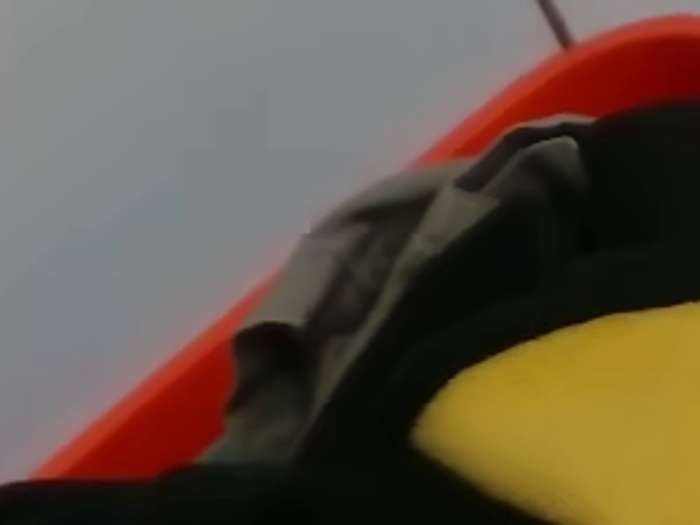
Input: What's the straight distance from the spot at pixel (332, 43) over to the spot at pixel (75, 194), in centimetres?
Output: about 7.2 centimetres
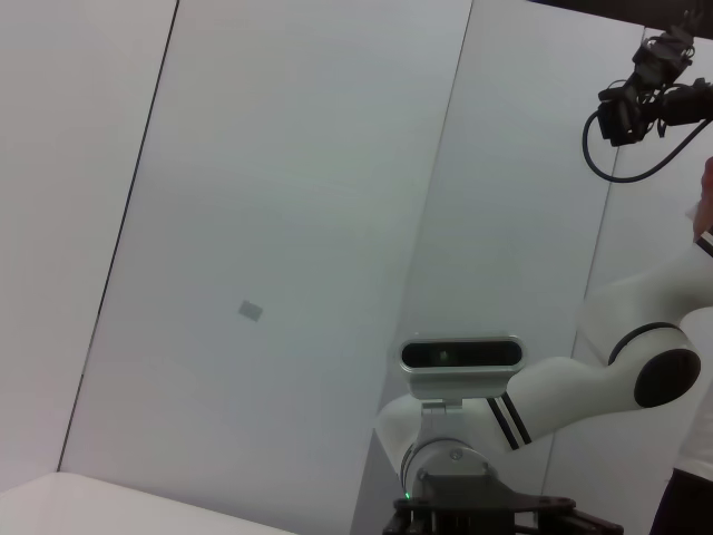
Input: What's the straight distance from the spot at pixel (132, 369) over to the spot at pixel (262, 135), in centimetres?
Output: about 34.3 centimetres
